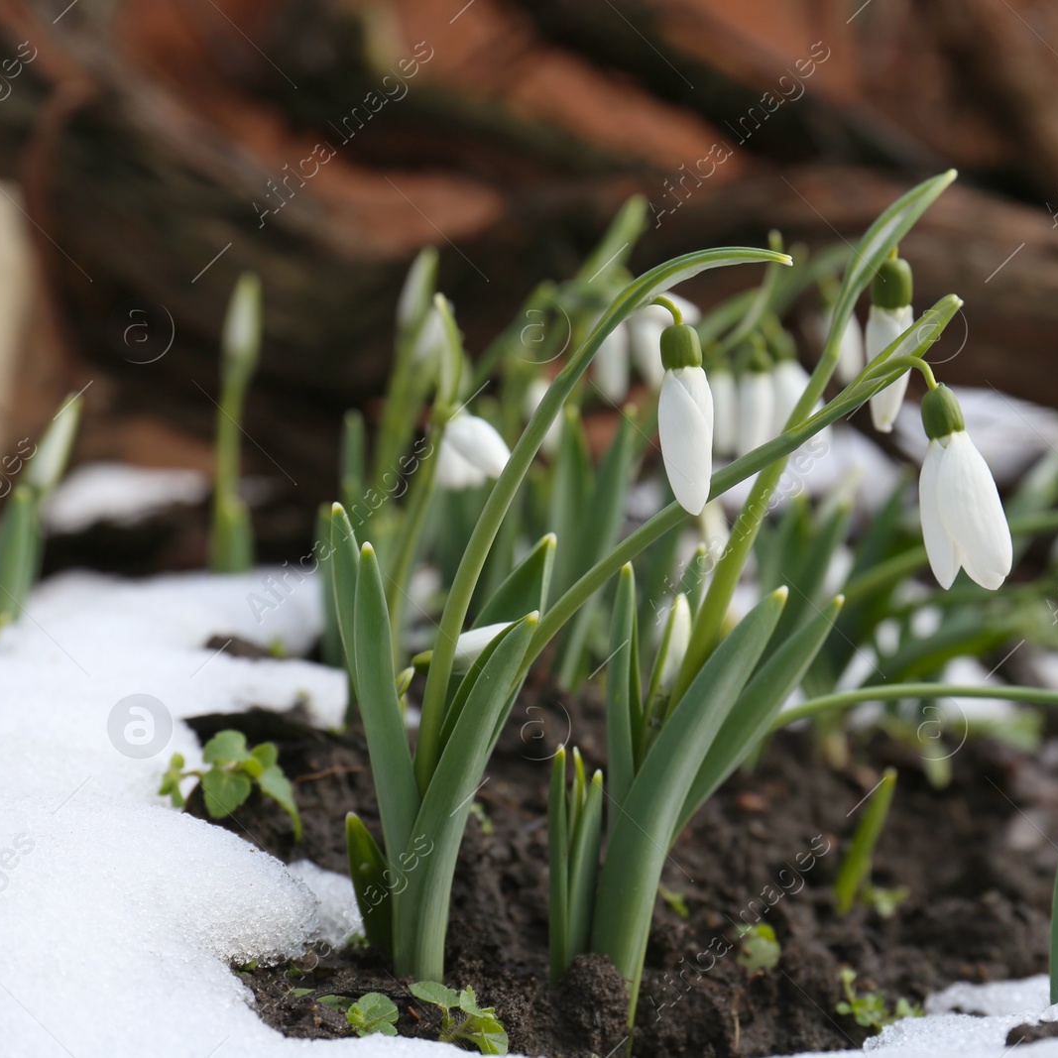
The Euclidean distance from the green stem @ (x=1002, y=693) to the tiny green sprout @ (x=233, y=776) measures 4.4 in.
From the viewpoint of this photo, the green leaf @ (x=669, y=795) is 8.4 in away.
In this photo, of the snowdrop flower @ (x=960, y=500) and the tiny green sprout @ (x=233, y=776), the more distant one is the tiny green sprout.
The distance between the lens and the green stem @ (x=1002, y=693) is 8.7 in.
